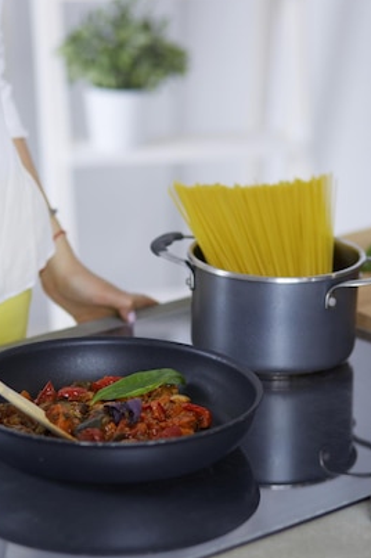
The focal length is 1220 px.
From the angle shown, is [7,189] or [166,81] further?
[166,81]

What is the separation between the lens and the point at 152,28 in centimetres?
344

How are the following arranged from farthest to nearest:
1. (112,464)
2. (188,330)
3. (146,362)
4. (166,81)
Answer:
(166,81) > (188,330) > (146,362) > (112,464)

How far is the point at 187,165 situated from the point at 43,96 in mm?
968

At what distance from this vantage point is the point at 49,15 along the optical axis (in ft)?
11.1

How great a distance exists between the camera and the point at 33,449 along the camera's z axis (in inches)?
41.6

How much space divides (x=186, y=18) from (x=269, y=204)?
2.78 metres

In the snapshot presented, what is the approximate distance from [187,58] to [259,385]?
2.52 m

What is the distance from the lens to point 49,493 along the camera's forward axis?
110 centimetres

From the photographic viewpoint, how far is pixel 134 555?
3.29 feet

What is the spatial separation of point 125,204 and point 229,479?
120 inches

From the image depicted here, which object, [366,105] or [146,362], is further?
[366,105]

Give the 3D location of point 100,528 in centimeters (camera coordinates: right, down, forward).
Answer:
(-7, 21, 104)

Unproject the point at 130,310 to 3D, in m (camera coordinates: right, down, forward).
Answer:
(-0.08, 0.04, 1.67)

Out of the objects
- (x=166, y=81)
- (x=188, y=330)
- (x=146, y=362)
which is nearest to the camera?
(x=146, y=362)

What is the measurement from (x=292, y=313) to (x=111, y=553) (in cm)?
44

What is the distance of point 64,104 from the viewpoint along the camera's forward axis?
3412 millimetres

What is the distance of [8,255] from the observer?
5.47 feet

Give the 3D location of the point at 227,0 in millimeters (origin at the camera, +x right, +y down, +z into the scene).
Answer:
(136, -898, 3949)

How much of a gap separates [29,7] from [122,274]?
95cm

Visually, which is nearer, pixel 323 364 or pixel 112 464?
pixel 112 464

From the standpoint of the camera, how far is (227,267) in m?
1.47

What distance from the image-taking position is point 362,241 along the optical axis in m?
1.97
